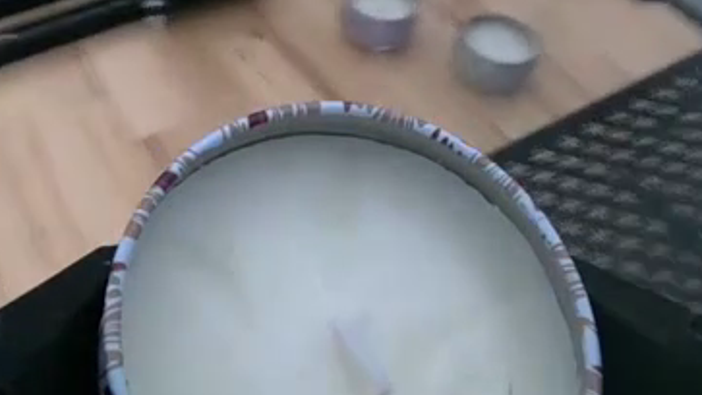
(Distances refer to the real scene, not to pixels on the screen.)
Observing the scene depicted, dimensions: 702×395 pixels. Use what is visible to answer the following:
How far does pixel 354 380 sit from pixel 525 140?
0.714ft

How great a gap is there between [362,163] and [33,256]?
0.327 meters

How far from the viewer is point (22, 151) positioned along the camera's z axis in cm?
39.5

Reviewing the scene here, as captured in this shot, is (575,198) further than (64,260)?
No

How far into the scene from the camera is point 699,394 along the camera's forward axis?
2.74 inches

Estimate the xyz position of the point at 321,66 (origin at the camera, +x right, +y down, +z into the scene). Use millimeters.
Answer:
(-23, -102, 484)

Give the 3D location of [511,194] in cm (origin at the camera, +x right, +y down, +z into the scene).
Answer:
(2.2, -0.1, 9.1)

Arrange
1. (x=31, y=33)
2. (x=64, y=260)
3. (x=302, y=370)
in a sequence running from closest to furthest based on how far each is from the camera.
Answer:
(x=302, y=370), (x=64, y=260), (x=31, y=33)

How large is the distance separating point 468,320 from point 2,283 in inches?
13.28

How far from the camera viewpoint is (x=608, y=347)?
0.084 m

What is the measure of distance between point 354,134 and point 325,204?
0.012m

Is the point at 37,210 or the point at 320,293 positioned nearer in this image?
the point at 320,293

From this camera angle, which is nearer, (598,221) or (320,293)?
(320,293)

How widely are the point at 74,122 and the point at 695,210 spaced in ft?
1.199

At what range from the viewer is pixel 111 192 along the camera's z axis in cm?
38.8

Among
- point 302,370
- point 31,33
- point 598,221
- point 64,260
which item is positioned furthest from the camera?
point 31,33

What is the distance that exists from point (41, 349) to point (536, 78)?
490 mm

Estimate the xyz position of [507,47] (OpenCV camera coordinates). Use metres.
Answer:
(0.116, -0.113, 0.481)

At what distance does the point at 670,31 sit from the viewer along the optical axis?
0.565 m

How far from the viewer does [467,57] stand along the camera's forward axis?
0.478 meters

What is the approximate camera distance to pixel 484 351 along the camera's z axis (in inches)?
3.37

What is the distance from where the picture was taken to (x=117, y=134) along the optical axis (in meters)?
0.416

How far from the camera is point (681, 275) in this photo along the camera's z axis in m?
0.251
